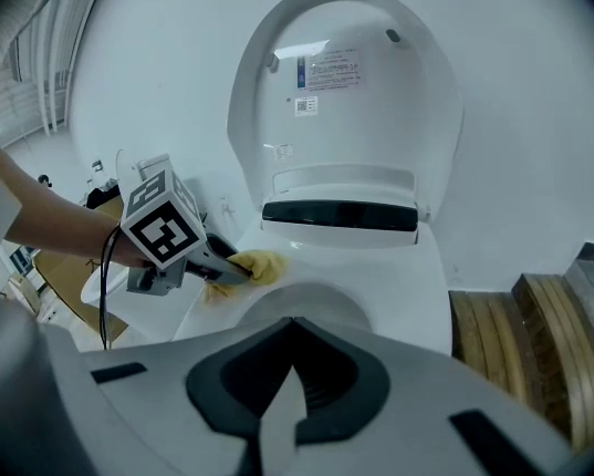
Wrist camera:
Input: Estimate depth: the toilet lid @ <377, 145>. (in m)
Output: 0.276 metres
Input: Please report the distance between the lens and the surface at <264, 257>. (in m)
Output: 0.255 metres
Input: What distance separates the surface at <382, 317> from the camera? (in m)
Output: 0.195 metres
